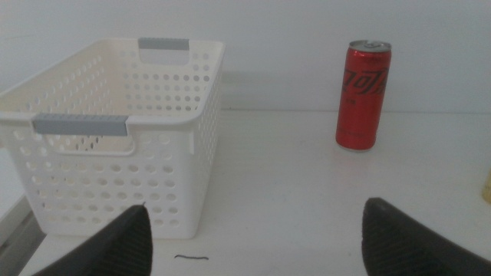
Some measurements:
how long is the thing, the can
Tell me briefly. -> 15.1cm.
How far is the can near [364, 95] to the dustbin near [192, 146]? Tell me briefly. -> Around 26.8cm.
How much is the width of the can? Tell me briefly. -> About 5.3cm, judging by the image.
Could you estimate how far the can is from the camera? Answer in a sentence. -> It's about 45.5cm away.
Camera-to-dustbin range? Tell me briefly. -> 28.6cm, roughly.
